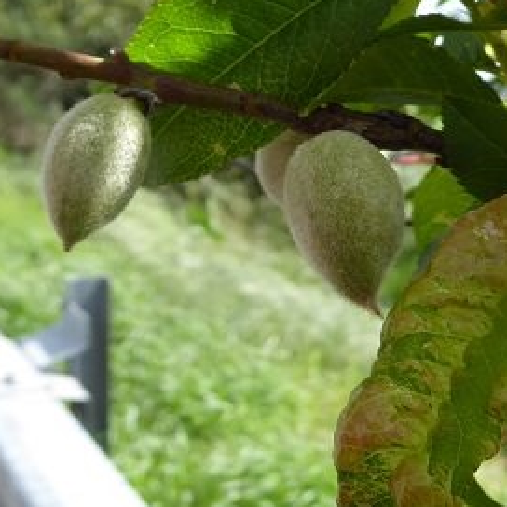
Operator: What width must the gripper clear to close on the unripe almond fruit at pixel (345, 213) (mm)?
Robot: 20 millimeters
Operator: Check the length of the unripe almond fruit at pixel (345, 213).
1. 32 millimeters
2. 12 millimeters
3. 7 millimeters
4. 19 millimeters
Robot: 1. 32 millimeters
